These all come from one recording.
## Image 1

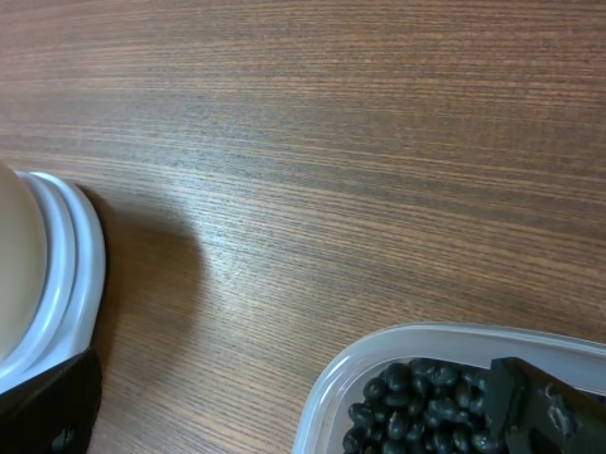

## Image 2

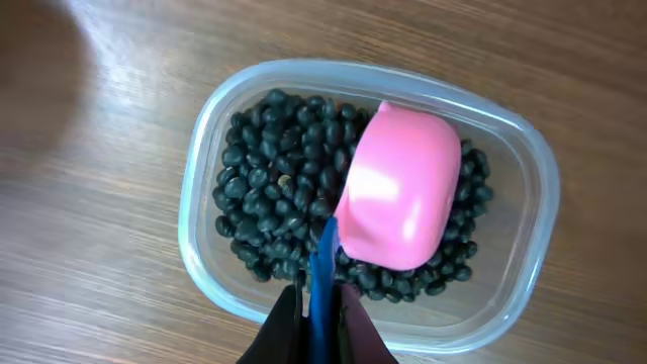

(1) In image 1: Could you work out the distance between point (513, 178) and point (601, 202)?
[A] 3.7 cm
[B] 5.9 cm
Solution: [A]
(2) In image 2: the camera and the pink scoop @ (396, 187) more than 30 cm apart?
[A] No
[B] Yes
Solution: [A]
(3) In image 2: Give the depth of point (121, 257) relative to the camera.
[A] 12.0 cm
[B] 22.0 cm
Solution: [B]
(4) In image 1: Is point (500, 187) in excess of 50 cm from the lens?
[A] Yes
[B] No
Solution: [B]
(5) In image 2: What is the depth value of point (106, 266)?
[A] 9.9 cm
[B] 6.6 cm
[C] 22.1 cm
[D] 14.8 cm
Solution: [C]
